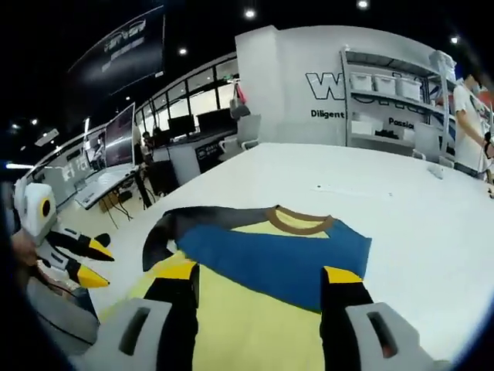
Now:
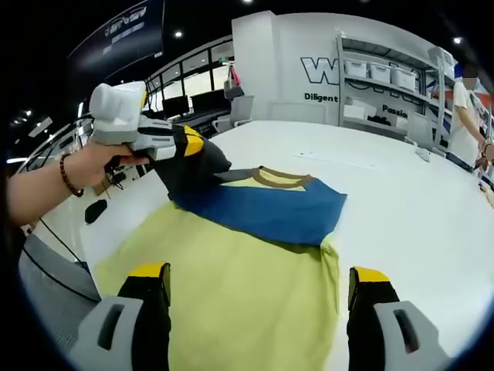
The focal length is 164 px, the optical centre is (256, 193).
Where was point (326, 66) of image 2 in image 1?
[331, 81]
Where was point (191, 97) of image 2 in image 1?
[197, 116]
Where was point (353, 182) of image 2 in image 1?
[373, 218]
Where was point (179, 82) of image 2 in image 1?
[185, 100]
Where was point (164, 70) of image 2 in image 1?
[170, 88]
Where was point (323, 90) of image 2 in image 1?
[329, 106]
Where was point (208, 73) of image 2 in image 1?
[213, 91]
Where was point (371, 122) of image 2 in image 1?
[379, 137]
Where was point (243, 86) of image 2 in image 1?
[249, 105]
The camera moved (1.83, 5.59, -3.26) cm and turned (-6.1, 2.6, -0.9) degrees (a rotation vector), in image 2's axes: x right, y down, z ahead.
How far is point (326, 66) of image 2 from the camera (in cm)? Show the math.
Same point in image 1: (331, 81)
Lens distortion: too large to triangulate
Depth by eye ~ 173.5 cm
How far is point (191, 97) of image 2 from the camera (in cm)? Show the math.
Same point in image 1: (197, 116)
Lens distortion: too large to triangulate
Depth by eye ~ 314.0 cm
